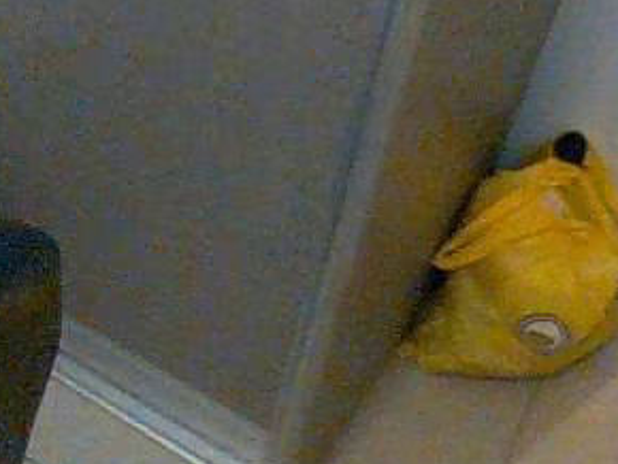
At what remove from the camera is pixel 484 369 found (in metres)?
1.068

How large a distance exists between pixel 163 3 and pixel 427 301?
588 mm

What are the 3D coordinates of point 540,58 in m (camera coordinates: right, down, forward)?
(0.292, -0.220, 1.103)

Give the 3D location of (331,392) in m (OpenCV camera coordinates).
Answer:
(0.021, 0.155, 0.859)

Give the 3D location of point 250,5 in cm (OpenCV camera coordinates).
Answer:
(-4.2, -16.2, 61.5)

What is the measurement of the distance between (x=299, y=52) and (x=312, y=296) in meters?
0.227

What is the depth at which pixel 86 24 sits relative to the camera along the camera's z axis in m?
0.709

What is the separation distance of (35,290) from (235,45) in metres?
0.571

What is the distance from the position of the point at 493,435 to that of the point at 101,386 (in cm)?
45.0

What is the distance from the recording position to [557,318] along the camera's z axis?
1.013 meters

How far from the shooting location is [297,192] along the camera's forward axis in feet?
2.264

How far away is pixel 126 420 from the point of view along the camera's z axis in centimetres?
96.1

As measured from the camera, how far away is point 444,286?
1.095m

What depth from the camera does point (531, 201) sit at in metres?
1.019

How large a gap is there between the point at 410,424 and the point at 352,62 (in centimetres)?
54.7

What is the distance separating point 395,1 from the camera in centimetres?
55.5

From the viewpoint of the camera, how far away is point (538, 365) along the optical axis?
107.0 centimetres
